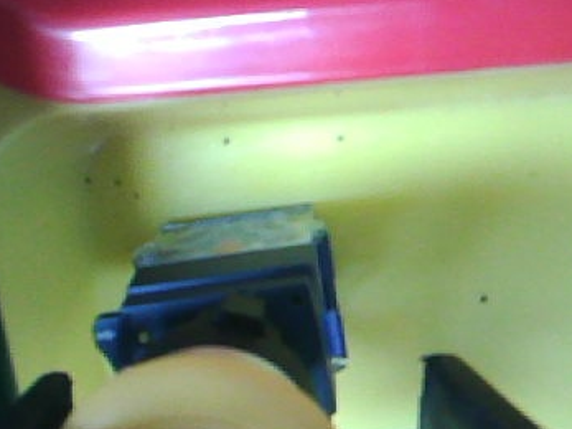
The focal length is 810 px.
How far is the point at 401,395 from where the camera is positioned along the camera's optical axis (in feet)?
0.58

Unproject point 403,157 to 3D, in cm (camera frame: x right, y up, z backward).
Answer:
(2.3, 1.1, -16.0)

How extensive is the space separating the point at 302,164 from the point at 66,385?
0.237 feet

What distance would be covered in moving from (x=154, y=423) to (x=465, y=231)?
0.300 ft

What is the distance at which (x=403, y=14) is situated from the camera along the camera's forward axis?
0.12 meters

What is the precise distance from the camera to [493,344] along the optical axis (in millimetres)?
171

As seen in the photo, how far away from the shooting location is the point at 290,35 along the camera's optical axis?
0.12m

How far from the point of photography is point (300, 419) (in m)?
0.09

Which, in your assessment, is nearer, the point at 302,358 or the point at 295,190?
the point at 302,358

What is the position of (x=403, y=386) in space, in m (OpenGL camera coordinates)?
(0.025, -0.037, -0.176)

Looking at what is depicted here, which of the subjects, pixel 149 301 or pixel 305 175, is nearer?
pixel 149 301

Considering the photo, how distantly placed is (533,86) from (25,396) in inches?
4.13

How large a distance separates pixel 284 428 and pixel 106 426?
0.066ft

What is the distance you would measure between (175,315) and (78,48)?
45 millimetres

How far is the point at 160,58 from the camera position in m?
0.13

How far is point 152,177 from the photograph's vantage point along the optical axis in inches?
6.56

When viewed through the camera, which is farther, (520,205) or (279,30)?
(520,205)

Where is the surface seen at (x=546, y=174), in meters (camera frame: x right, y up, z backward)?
(0.050, 0.008, -0.159)

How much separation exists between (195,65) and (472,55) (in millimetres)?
42

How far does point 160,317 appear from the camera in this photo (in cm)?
12.6

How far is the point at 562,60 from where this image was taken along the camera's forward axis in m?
0.12
